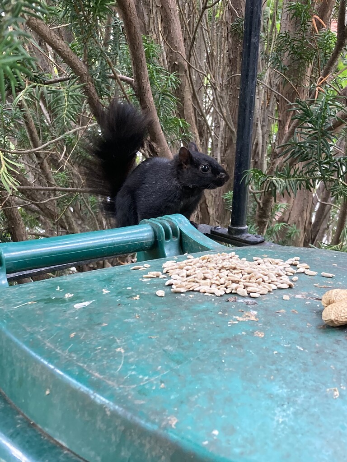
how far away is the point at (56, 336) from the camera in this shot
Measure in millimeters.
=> approximately 460 mm
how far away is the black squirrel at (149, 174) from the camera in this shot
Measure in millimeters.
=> approximately 913 mm
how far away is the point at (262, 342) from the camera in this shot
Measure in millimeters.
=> approximately 459 mm
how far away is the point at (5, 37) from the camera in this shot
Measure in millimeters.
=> approximately 354 mm
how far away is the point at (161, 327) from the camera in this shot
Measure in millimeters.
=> approximately 473 mm
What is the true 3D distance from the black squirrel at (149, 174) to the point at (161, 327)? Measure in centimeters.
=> approximately 46.6 cm
